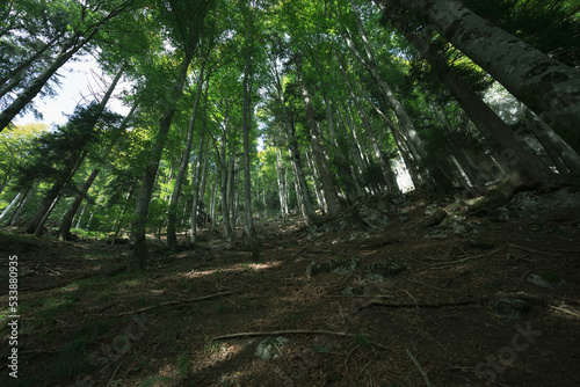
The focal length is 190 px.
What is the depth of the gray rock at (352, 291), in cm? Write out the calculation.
Edges: (340, 291), (362, 290)
Real span: about 37.2 cm
Apparent span = sqrt((362 - 340)^2 + (291 - 290)^2) = 22 px
Distance from the camera = focal length * real span / apparent span = 190 * 37.2 / 22 = 321.3 cm
